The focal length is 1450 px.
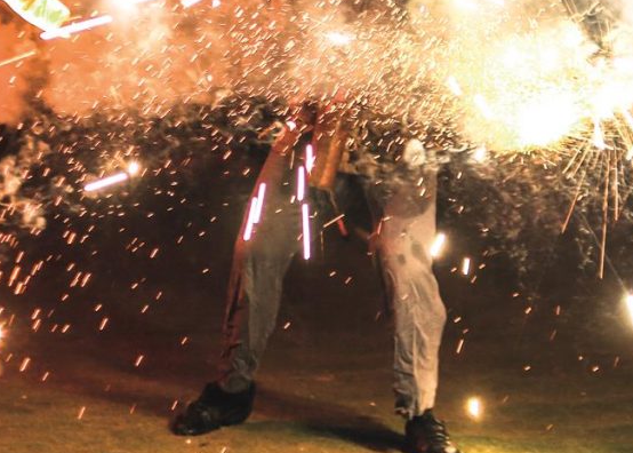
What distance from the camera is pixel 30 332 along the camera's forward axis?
6.79 m

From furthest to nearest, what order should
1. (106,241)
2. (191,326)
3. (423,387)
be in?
(106,241) > (191,326) > (423,387)

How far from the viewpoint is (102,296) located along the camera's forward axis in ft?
25.2

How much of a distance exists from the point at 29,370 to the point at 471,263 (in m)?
3.42

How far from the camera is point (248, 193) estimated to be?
1136 cm

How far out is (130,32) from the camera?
6.85 m

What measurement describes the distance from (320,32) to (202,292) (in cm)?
240

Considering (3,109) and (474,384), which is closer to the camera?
(474,384)

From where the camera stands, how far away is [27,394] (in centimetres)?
567

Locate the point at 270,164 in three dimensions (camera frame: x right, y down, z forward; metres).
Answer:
(-0.16, -0.22, 5.11)

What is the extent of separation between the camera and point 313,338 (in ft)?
22.3

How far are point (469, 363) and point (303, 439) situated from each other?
145cm

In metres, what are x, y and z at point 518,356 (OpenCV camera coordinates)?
(0.89, 0.57, 6.43)

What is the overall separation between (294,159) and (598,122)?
194 centimetres

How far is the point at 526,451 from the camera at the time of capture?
4980 mm

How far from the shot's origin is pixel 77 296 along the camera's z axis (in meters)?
7.64

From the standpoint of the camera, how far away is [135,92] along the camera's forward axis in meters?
7.03

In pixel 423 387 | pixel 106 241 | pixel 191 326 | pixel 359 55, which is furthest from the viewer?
pixel 106 241

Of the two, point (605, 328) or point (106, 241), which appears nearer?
point (605, 328)

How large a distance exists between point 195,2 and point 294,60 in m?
0.97

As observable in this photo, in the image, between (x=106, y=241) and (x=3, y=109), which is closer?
(x=3, y=109)

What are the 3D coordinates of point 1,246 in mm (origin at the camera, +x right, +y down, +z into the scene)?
(-1972, 124, 9205)

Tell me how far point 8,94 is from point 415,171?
310cm
